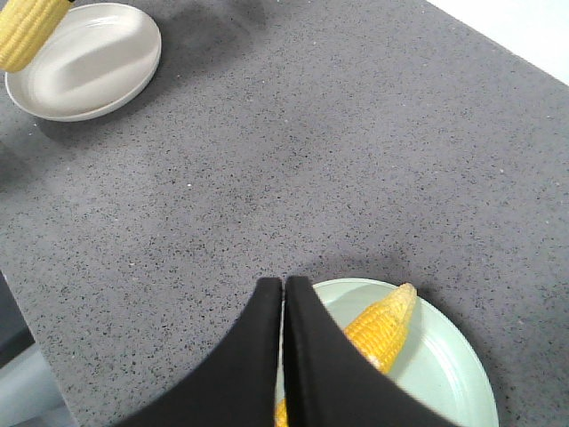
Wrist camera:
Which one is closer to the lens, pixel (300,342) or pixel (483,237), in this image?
pixel (300,342)
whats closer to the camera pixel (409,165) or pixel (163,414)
pixel (163,414)
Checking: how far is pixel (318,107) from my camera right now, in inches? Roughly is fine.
20
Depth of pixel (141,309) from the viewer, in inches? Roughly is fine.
16
